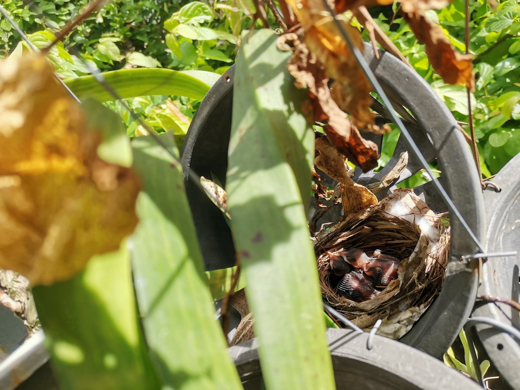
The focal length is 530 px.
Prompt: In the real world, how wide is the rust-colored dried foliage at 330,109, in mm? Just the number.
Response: 34

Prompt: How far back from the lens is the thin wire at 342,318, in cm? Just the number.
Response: 30.2

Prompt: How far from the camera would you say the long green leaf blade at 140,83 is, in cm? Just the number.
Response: 42.2

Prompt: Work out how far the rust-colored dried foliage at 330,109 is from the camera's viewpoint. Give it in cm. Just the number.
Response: 30.0

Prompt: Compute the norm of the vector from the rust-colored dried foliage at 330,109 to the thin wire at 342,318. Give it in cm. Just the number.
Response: 11.8

